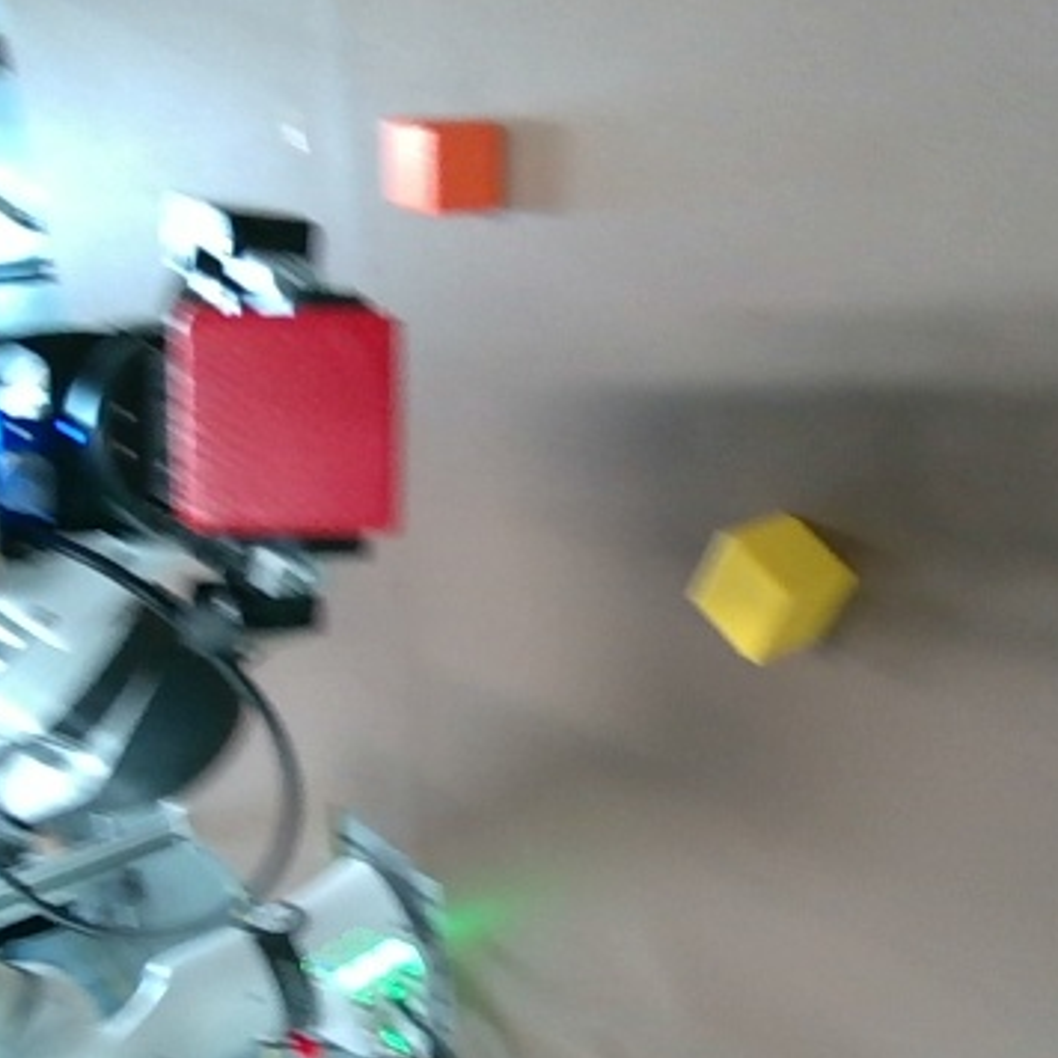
Q1. Viewed from the camera, which direction does the yellow block located at (768, 586) move if it trades places with the red block located at (283, 417): right or left?
A1. left

Q2. Does the red block located at (283, 417) fail to be farther from the lens than the yellow block located at (768, 586)?
A2. yes

Q3. Would `dist(the red block located at (283, 417)) > dist(the yellow block located at (768, 586))` evaluate to true, with dist measured from the camera?
A3. no

Q4. The gripper is over the yellow block located at (768, 586) and must go to the red block located at (283, 417). Which way across the image should it move, right or left?
A4. left

